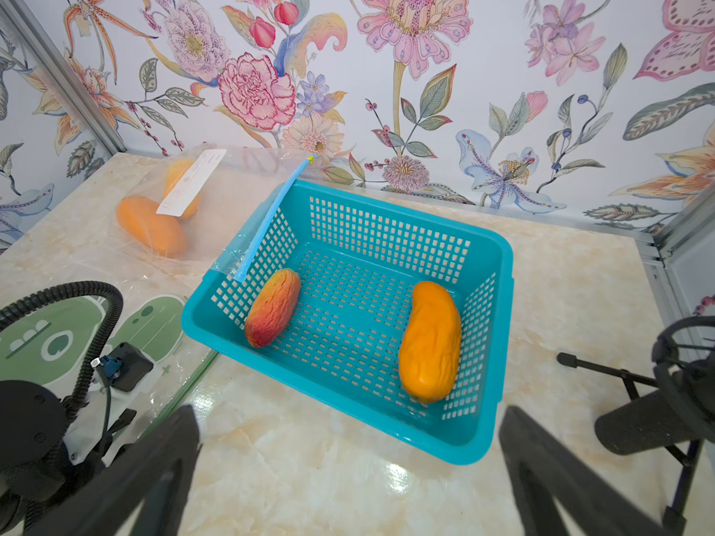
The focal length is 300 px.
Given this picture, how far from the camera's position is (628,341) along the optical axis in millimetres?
422

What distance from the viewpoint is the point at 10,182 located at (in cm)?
57.7

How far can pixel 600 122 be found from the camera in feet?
1.424

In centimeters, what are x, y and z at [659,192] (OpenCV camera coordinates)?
(49.2, -11.6, 49.1)

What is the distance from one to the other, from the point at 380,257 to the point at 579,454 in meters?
0.336

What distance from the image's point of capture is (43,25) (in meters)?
0.534

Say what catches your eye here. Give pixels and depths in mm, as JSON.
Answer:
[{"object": "teal basket", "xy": [507, 298], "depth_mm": 348}, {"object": "orange mango", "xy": [431, 340], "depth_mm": 365}, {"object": "flat zip-top bag", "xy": [51, 338], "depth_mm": 460}, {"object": "reddish mango", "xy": [272, 307], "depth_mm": 409}]

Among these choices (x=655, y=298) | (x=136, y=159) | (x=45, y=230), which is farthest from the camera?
(x=136, y=159)

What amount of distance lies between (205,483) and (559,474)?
1.321ft

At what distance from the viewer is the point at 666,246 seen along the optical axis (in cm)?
52.7

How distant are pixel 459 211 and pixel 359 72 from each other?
0.286 m

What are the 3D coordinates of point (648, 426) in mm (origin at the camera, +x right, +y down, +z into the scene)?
(288, 146, 307)

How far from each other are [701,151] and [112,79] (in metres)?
1.024

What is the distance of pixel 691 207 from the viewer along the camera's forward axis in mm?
491

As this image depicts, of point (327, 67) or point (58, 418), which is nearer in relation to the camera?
point (58, 418)

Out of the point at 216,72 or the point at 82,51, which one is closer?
the point at 216,72

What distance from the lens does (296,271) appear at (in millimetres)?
503

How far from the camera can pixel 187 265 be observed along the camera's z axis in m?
0.524
